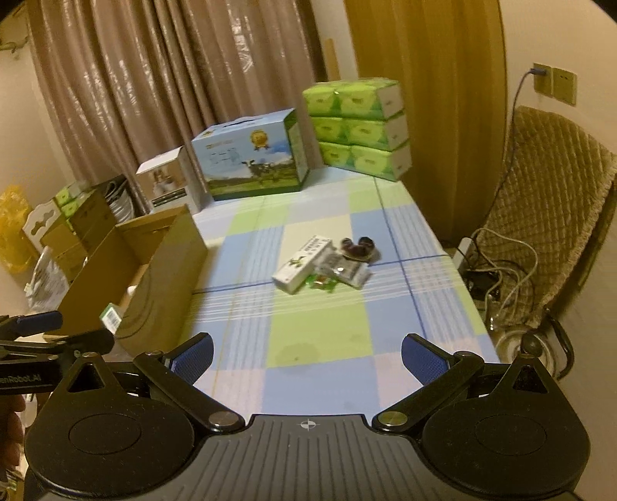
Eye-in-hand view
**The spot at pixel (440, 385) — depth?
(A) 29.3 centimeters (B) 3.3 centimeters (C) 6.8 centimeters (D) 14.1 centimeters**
C

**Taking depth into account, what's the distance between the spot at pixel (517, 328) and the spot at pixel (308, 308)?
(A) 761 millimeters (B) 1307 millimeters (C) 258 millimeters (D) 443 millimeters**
D

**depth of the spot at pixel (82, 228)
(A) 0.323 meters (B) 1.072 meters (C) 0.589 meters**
B

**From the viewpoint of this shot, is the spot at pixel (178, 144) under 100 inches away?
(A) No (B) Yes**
B

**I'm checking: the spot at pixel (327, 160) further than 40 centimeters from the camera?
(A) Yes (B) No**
A

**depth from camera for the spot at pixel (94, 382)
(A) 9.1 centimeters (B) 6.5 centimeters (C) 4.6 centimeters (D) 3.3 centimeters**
B

